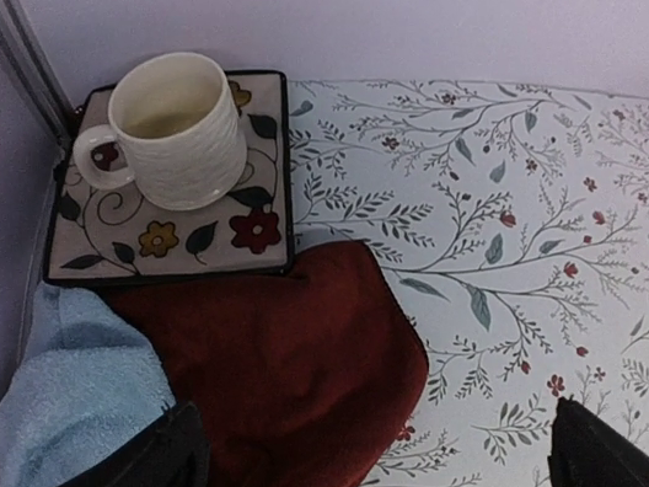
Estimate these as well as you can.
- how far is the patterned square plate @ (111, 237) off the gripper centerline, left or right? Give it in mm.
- 214 mm left
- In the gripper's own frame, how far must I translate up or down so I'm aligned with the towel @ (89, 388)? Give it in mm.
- 106 mm down
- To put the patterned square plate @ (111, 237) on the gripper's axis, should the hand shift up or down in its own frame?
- down
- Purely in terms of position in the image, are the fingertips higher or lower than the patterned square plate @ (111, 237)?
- lower
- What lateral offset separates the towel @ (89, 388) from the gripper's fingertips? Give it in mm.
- 188 mm left
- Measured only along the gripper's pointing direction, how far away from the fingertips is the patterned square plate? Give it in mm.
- 193 mm
